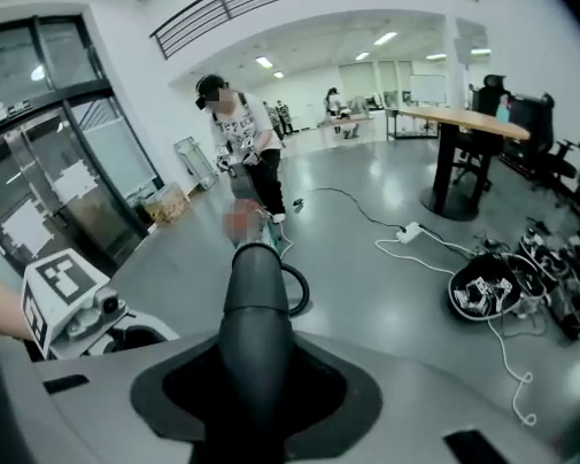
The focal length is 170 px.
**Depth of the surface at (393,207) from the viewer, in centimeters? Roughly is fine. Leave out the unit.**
150

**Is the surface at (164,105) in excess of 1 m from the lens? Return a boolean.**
true

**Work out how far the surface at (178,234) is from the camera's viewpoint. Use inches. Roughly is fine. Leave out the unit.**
82

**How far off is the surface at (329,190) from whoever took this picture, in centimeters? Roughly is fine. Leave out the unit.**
201

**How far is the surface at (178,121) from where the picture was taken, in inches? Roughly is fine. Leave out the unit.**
114

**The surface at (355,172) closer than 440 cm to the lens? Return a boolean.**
true

